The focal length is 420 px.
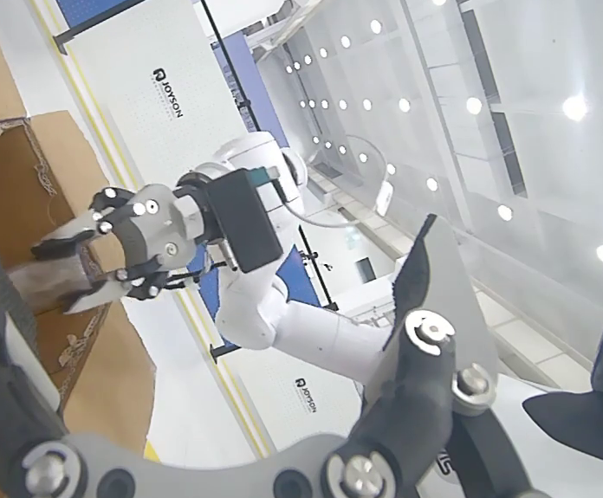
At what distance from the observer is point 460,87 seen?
19.104ft

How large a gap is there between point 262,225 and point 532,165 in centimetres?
602.4

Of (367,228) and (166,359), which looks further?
(367,228)

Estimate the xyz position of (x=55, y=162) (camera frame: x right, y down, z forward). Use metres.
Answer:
(-0.283, -0.098, 0.429)

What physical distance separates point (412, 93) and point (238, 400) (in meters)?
5.133

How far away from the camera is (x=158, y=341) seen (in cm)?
271.3

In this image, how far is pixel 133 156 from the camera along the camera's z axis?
3.032 meters

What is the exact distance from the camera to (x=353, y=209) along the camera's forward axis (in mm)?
7583

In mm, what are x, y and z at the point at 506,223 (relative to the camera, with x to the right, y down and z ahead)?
(2810, -371, 6378)

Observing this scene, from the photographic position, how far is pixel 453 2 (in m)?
5.217

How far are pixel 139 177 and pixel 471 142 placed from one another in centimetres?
483.5

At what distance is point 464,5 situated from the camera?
202.37 inches

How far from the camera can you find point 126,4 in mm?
2592

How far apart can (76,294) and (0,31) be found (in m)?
2.478

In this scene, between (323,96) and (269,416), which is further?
(323,96)

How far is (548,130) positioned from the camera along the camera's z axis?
5.119m

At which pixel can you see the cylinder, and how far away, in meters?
(48, 280), 0.257 meters

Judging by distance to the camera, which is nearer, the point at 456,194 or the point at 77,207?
the point at 77,207
